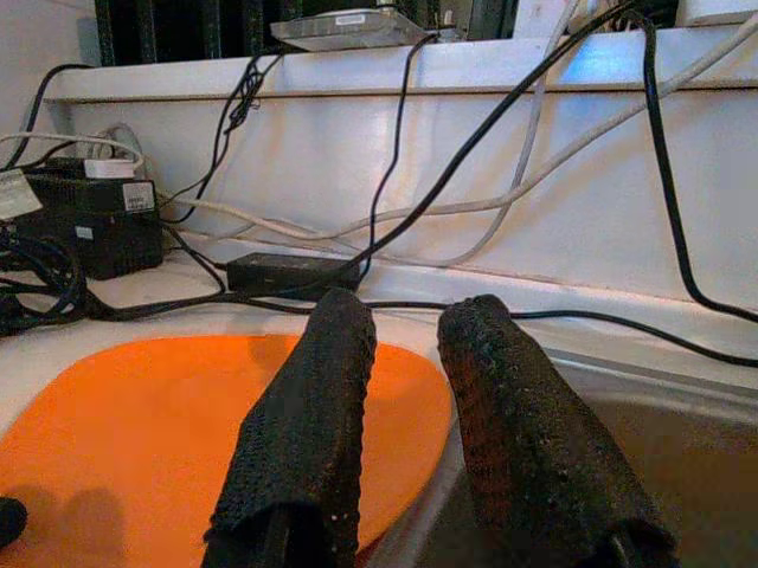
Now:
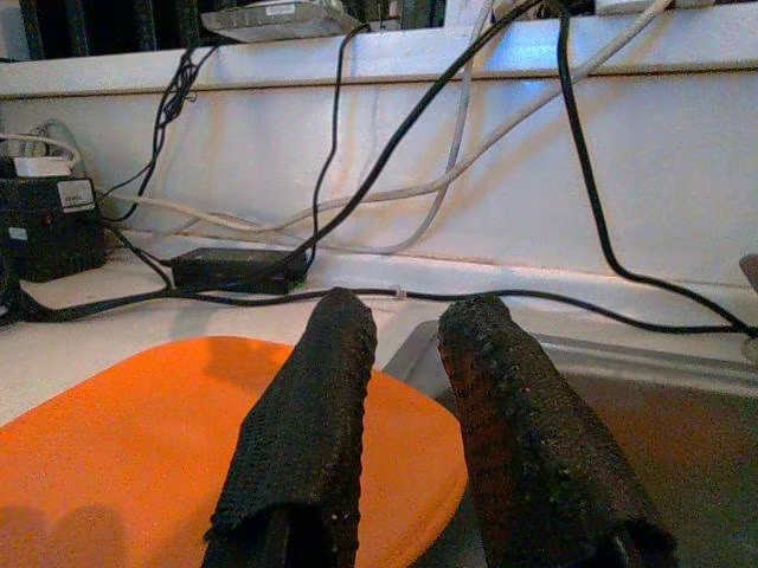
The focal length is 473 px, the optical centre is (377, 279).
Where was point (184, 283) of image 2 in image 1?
[238, 288]
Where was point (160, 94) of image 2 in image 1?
[224, 100]
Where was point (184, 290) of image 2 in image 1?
[238, 295]
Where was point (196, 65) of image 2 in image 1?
[261, 73]
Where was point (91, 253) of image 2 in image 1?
[150, 254]
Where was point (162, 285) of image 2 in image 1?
[217, 289]
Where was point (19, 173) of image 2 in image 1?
[87, 174]
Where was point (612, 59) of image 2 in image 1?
[706, 73]
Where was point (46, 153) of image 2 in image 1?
[112, 155]
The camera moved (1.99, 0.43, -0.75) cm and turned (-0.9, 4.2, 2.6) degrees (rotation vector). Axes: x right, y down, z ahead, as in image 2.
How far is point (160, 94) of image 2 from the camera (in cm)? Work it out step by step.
Match in image 1: (224, 100)
Lens distortion: small
Without the rotation = (224, 100) rotated by (0.9, -4.2, -2.6) degrees = (175, 95)
Shift in x = 175 - 160 = 15 px
Pixels from centre = 175 - 377 = -202 px
Depth = (focal length · move right - pixels from centre · move ahead) / shift = (473 · 1.99 - (-202) · (-0.75)) / 15 = (941.27 - 151.5) / 15 = 789.77 / 15 = 52.7 cm
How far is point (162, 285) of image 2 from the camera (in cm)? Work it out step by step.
Match in image 1: (217, 289)
Lens distortion: small
Without the rotation = (217, 289) rotated by (0.9, -4.2, -2.6) degrees = (178, 290)
Shift in x = 178 - 162 = 16 px
Pixels from centre = 178 - 377 = -199 px
Depth = (focal length · move right - pixels from centre · move ahead) / shift = (473 · 1.99 - (-199) · (-0.75)) / 16 = (941.27 - 149.25) / 16 = 792.02 / 16 = 49.5 cm
